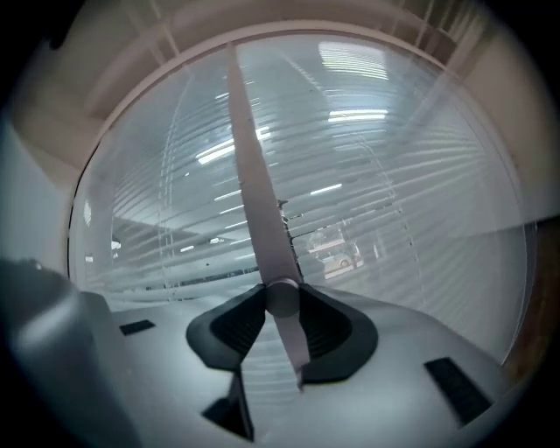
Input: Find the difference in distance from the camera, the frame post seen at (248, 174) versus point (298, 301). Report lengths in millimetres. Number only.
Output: 33
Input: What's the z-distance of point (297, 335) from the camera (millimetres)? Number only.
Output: 111
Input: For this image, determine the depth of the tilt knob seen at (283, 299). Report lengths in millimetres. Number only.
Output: 106
